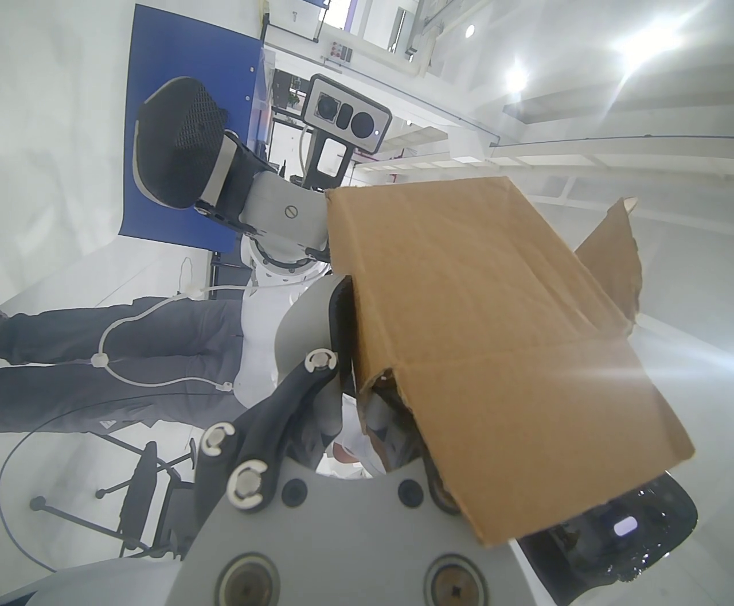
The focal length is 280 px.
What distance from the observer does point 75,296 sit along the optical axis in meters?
1.300

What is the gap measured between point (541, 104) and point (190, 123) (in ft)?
19.992

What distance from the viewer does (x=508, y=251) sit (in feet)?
0.297

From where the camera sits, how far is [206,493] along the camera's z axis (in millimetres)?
61

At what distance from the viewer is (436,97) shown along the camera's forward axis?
5.185 m

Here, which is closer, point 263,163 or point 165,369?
point 263,163

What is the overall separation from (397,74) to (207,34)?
5996 millimetres

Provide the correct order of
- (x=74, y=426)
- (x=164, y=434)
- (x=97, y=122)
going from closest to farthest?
(x=97, y=122) < (x=74, y=426) < (x=164, y=434)

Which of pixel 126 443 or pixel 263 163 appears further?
pixel 126 443

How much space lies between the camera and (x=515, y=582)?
4.5cm

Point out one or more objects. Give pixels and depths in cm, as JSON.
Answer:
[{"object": "carton", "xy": [486, 322], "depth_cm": 7.4}]

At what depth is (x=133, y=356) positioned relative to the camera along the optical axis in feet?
2.626

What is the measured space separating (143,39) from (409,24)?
7.169 metres

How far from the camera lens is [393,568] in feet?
0.150

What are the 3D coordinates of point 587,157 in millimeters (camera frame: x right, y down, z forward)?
(3453, -2171, 3862)

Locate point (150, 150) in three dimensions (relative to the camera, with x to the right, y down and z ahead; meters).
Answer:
(-0.090, -0.067, 0.114)

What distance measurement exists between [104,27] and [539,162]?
5.950m

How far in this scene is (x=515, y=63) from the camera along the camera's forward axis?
4.246 metres
